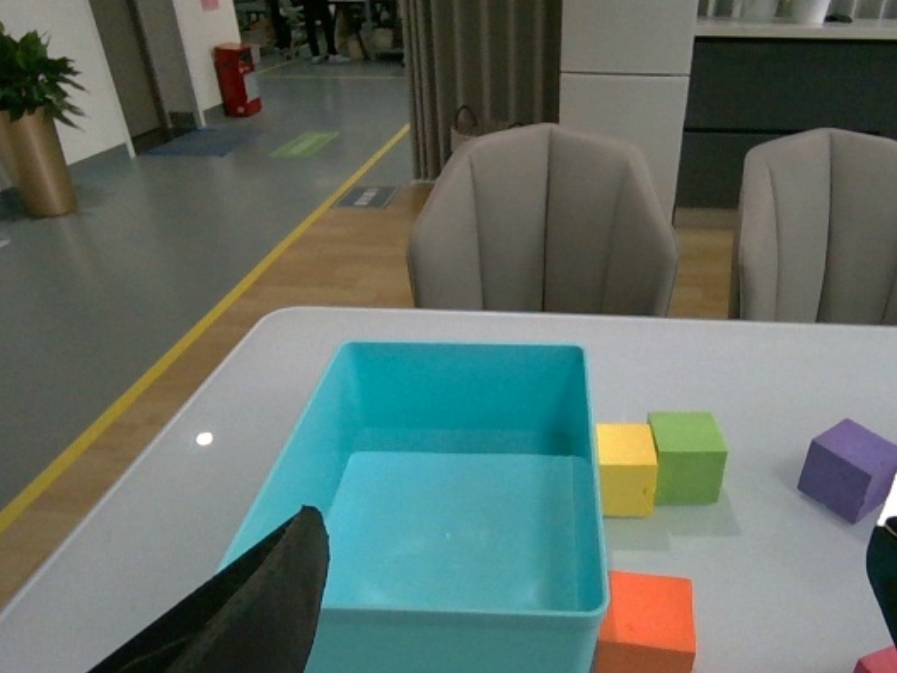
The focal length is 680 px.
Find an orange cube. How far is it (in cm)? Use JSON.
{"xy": [643, 660], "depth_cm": 41.9}
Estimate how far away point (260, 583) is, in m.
0.081
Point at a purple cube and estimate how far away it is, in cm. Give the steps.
Pixel: (848, 472)
Edge pixels: (810, 448), (887, 491)
Apparent span = √((887 - 810)² + (491 - 448)²) = 88 px
Real span ≈ 7.5 cm
Distance = focal length × real span / apparent span = 680 × 7.5 / 88 = 58.0 cm
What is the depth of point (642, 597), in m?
0.442
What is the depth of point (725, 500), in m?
0.614
